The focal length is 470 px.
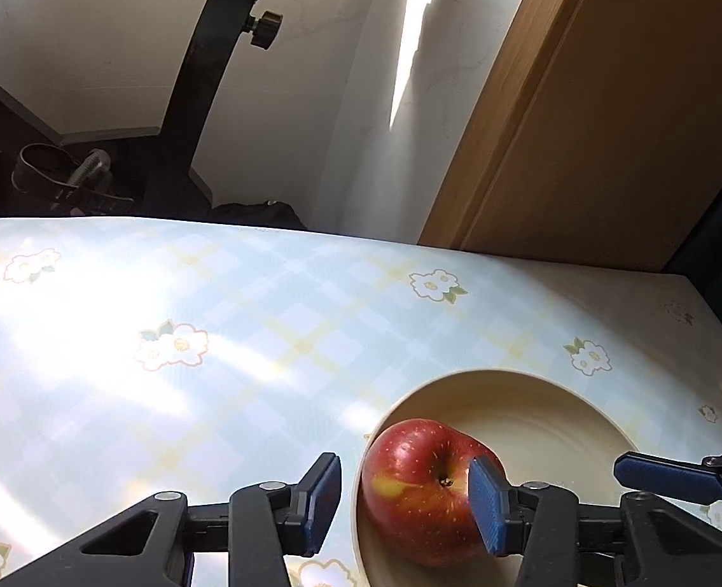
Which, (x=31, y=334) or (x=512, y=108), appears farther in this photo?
(x=512, y=108)

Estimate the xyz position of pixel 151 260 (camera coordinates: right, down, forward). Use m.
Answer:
(-0.152, -0.027, 0.322)

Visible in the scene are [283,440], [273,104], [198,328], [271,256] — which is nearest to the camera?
[283,440]

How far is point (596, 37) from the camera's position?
0.31m

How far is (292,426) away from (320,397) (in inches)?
1.06

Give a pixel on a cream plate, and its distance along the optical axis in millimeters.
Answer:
(545, 417), 280 millimeters

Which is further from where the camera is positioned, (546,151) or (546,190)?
(546,190)

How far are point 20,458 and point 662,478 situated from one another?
1.073 feet

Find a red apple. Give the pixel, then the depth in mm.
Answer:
[420, 490], 178 mm

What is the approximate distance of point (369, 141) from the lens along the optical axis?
2.471ft

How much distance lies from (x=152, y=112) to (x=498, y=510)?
0.98 meters

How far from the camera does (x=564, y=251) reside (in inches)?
18.86

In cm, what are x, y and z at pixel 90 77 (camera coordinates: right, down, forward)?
(-53.6, -43.9, 76.1)

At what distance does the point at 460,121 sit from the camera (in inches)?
18.16

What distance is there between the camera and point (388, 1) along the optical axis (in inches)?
27.60

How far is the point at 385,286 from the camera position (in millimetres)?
359

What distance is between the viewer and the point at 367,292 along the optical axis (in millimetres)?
349

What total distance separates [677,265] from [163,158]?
745 millimetres

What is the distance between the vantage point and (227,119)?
916 mm
